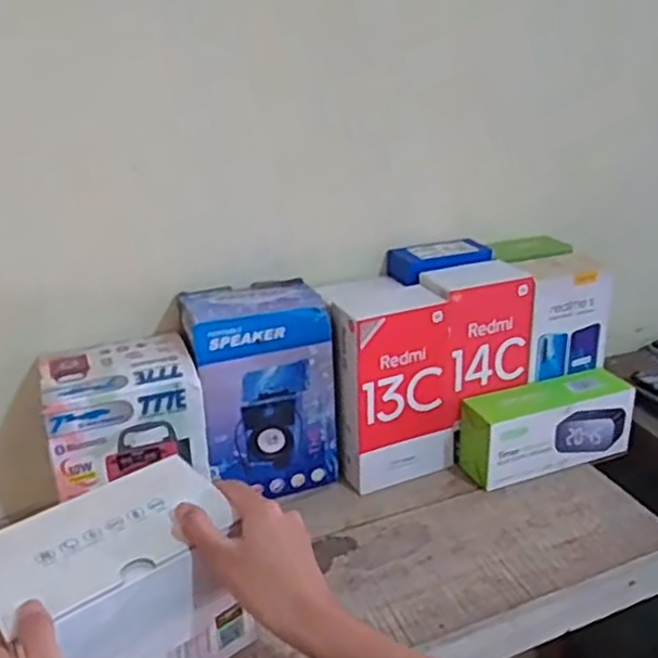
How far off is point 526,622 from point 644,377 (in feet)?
1.147

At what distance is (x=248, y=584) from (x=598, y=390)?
407 mm

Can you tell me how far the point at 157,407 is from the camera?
1.931ft

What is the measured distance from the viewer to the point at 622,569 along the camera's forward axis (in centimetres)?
55.6

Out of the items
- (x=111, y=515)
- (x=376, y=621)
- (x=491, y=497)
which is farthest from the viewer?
(x=491, y=497)

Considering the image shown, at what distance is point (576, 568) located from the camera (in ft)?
1.861

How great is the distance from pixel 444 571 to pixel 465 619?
5.0 cm

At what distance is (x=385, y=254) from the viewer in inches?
28.15

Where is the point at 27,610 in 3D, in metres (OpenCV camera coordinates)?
(-0.157, 0.148, 0.401)

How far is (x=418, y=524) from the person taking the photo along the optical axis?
2.067 feet

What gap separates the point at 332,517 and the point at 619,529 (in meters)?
0.247

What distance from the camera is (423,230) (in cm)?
73.1

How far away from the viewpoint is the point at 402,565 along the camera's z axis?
0.583m

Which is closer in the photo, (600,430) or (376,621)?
(376,621)

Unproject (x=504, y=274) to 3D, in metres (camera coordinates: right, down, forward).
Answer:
(0.163, -0.050, 0.660)

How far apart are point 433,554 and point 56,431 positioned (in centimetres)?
30.9

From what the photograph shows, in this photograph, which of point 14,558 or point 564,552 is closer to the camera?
point 14,558

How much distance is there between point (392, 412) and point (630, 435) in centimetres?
25.0

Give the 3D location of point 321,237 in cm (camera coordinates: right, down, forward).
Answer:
(-0.6, -8.6, 68.6)

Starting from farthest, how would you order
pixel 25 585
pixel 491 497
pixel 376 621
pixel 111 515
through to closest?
pixel 491 497 → pixel 376 621 → pixel 111 515 → pixel 25 585

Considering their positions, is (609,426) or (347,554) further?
(609,426)

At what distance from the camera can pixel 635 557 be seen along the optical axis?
568 mm

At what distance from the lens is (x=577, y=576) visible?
562 mm
